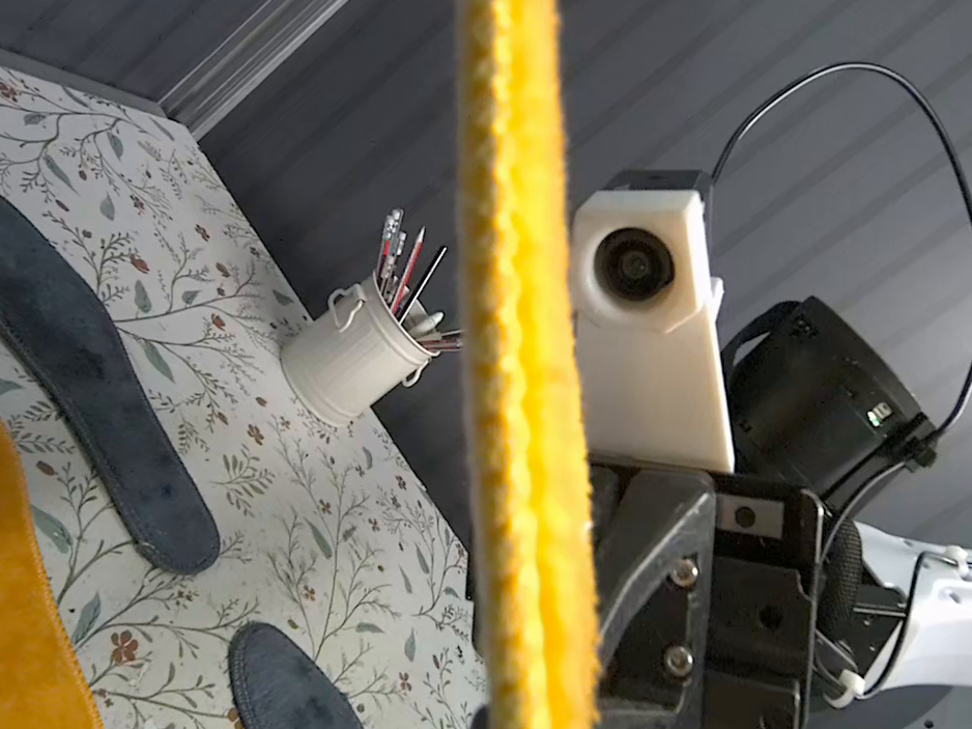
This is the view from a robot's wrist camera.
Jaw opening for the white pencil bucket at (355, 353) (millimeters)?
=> ~112 millimeters
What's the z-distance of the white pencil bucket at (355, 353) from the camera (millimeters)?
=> ~609 millimeters
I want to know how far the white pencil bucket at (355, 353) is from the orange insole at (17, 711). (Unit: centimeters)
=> ~36.1 centimeters
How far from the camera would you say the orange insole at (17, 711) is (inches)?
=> ~10.9 inches
